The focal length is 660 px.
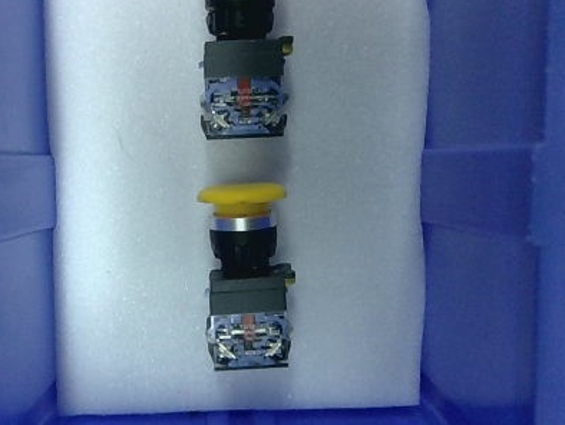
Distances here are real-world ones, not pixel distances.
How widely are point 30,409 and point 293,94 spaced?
0.592ft

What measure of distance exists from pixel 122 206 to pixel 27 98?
64mm

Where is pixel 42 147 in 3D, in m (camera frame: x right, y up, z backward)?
(-0.107, 0.029, -0.291)

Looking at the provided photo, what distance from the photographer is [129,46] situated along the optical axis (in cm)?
30.1

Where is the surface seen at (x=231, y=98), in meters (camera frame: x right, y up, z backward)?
(-0.021, 0.047, -0.277)

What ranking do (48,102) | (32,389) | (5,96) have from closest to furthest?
(5,96), (32,389), (48,102)

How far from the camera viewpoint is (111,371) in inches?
12.10

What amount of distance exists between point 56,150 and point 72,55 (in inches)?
1.71

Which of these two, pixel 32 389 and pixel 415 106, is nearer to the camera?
pixel 32 389

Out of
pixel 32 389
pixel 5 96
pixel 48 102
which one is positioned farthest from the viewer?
pixel 48 102

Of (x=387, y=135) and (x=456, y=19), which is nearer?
(x=456, y=19)

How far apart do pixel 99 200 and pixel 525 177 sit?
18.3cm

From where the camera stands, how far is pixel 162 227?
12.14 inches

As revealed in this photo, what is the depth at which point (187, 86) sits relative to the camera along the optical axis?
305mm

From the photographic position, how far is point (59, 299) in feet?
0.999

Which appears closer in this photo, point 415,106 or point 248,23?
point 248,23

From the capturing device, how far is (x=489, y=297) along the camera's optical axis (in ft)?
0.803

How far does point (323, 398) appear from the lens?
1.038ft

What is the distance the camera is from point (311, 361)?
31.6cm

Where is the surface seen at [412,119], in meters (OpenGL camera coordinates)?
(0.059, 0.042, -0.314)

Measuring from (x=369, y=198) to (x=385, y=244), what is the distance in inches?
0.90

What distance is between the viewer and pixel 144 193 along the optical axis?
0.307 metres

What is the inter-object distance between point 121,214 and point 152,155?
3.1 centimetres
